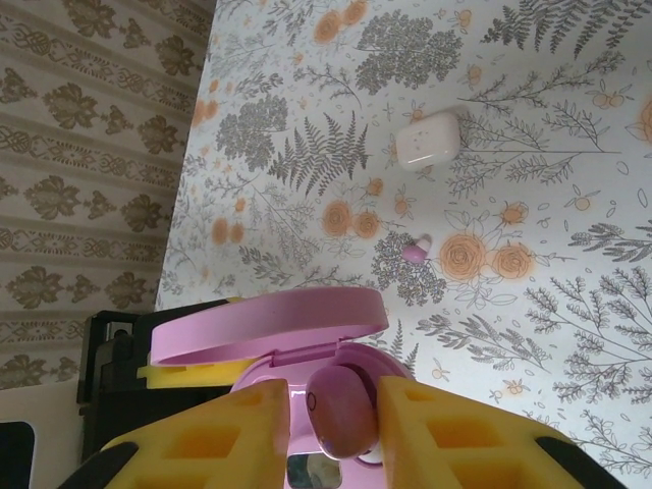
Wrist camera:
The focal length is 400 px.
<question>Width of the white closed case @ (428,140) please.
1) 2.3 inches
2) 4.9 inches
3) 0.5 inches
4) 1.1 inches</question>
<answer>1</answer>
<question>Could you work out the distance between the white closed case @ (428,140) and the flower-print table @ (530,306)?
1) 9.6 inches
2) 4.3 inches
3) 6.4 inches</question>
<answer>3</answer>
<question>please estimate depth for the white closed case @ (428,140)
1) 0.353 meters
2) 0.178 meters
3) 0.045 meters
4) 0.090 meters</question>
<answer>1</answer>
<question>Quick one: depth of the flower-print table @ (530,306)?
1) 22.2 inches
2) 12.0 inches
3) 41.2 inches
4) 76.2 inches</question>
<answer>2</answer>
